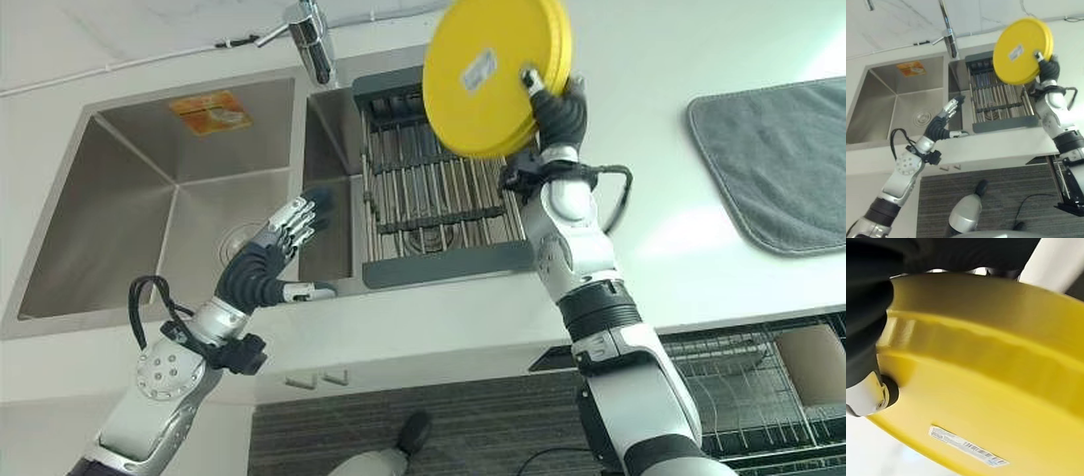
What's the straight distance from the surface at x=1022, y=424 over to the surface at x=878, y=317?
8.8 cm
Along the viewing direction, how far away is the surface at x=878, y=317?
6.0 cm
Could you tell me how far apart the surface at x=984, y=257 and the surface at x=915, y=427 really are?
14.7 cm
The surface at x=929, y=474 is further than the surface at x=915, y=427 by how much?
24.6 cm
How big is the depth gap between the surface at x=988, y=447 and the surface at x=1015, y=319?
8.9 cm
